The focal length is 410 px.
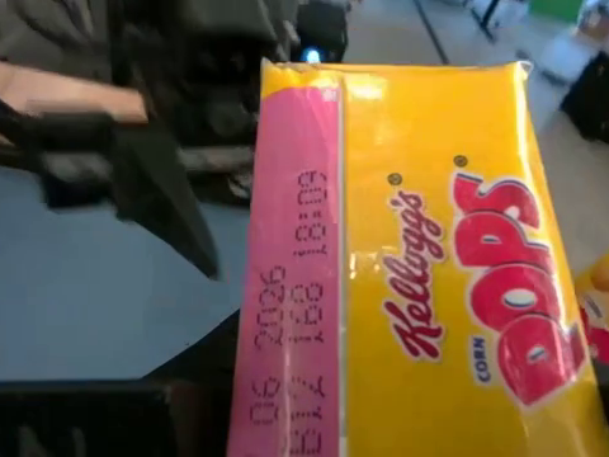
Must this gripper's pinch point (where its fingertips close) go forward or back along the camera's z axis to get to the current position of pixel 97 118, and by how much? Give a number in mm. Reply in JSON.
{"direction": "forward", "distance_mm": 95}

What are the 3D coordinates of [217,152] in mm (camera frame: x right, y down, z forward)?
(-49, -43, 239)

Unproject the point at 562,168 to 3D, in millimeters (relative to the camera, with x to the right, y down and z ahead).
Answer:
(1603, -374, 2456)

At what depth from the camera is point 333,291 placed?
58 millimetres

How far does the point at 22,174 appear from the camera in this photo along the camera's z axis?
45.6 centimetres

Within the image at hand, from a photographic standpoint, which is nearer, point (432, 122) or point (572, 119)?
point (432, 122)

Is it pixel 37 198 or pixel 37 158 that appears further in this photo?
pixel 37 198

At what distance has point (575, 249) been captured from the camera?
1.934 meters

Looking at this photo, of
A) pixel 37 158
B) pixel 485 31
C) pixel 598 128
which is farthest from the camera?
pixel 485 31

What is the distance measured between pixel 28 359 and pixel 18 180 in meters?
0.207

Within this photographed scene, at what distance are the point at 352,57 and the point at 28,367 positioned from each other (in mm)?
2619

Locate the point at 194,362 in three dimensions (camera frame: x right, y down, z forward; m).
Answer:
(-0.017, 0.020, 0.064)

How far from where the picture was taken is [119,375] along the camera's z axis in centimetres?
34.6

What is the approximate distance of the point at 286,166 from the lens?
0.218 feet

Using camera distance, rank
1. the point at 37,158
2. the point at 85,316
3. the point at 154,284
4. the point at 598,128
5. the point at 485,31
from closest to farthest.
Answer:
the point at 37,158, the point at 85,316, the point at 154,284, the point at 598,128, the point at 485,31

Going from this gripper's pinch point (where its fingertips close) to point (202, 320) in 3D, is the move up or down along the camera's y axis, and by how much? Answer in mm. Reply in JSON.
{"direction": "down", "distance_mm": 68}

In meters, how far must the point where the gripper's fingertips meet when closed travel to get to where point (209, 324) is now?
0.311

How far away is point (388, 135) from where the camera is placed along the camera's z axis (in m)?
0.069

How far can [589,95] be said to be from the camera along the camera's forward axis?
109.20 inches

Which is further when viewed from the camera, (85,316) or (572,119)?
(572,119)

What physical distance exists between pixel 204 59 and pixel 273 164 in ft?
0.561

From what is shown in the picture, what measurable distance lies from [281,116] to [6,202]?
0.462m

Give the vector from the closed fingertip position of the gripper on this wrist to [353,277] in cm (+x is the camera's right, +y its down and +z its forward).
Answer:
(-1.0, -1.1, -4.9)

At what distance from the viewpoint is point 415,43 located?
3.068 m

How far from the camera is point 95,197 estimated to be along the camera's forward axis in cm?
22.6

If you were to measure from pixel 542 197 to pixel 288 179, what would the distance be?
4.1 centimetres

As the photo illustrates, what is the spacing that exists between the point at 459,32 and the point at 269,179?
403.5 cm
